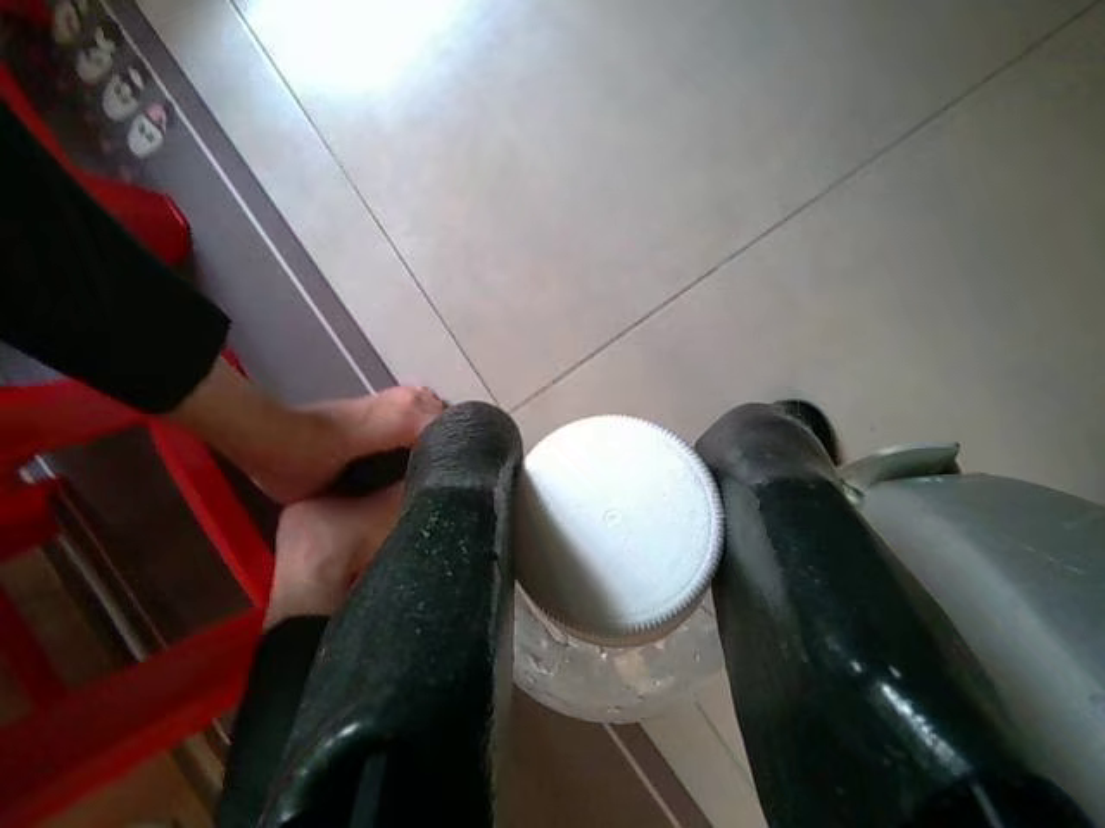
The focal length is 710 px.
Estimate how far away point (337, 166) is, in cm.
69.3
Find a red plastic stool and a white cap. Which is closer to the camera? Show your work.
Red plastic stool: pixel (71, 763), depth: about 46.7 cm
White cap: pixel (618, 504), depth: about 8.6 cm
Depths: 8.6 < 46.7
Closer to the camera: white cap
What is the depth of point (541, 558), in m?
0.085
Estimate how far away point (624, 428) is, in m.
0.094
